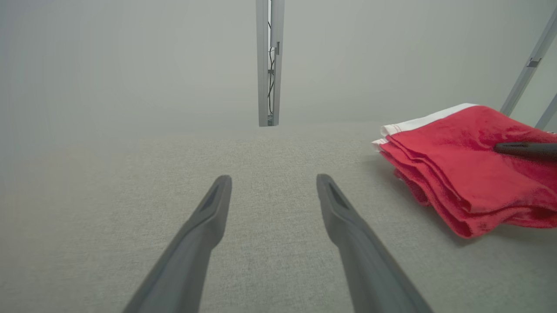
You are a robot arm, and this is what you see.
<question>In this image, which is closer: the garment at pixel [456, 169] or the spot at [246, 107]?
a: the spot at [246, 107] b: the garment at pixel [456, 169]</question>
<answer>b</answer>
<question>How far off is the spot at [318, 141] from whoever took this picture?
a: 71.8 cm b: 36.3 cm</question>
<answer>b</answer>
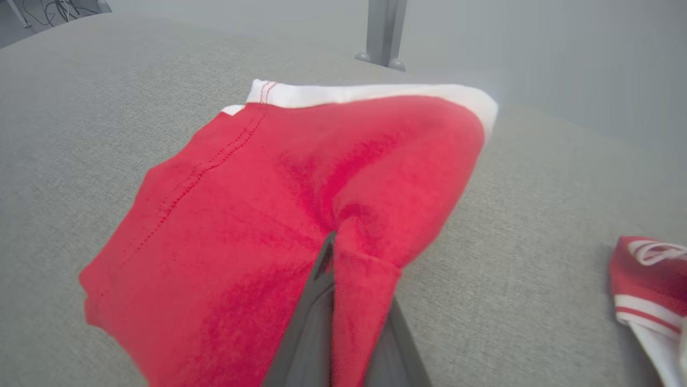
<question>In this image, which is closer: the spot at [117, 33] or the spot at [473, 350]?
a: the spot at [117, 33] b: the spot at [473, 350]</question>
<answer>b</answer>
<question>How far off is the spot at [489, 88] from whoever took this picture?
a: 92.6 cm b: 48.2 cm</question>
<answer>b</answer>
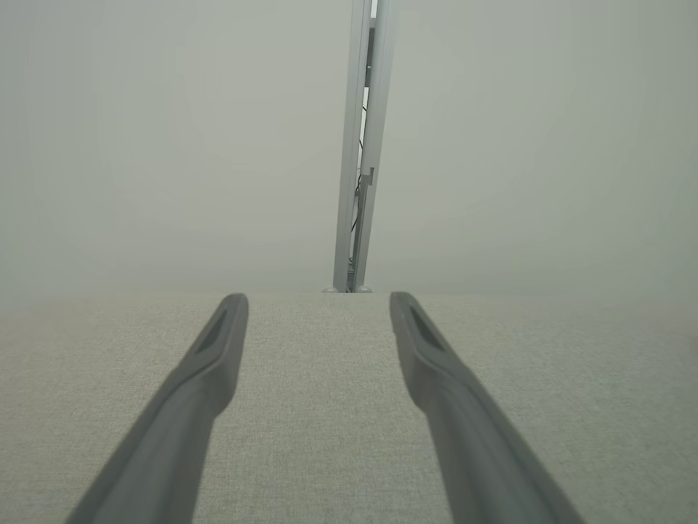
<question>In this image, which is closer: the spot at [343, 391] or the spot at [381, 355]?
a: the spot at [343, 391] b: the spot at [381, 355]</question>
<answer>a</answer>
<question>How far off is the spot at [540, 336] from whoever took this picture?
a: 58.1 cm b: 40.7 cm</question>
<answer>b</answer>
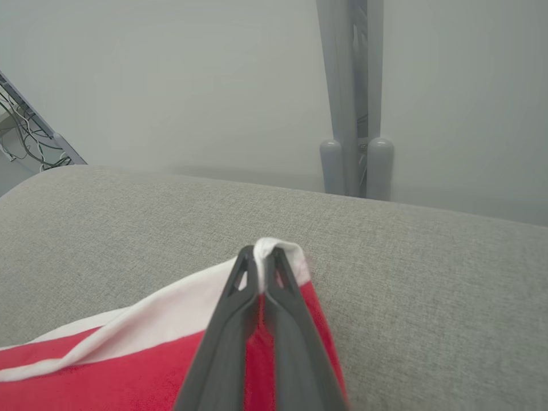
<question>In this image, which is closer: the shorts at pixel [120, 382] or the spot at [349, 72]?
a: the spot at [349, 72] b: the shorts at pixel [120, 382]</question>
<answer>b</answer>
<question>How far off is the cushion at pixel [435, 274] from whoever took this picture?
a: 1.8 cm b: 4.0 cm c: 19.2 cm d: 8.8 cm</question>
<answer>c</answer>
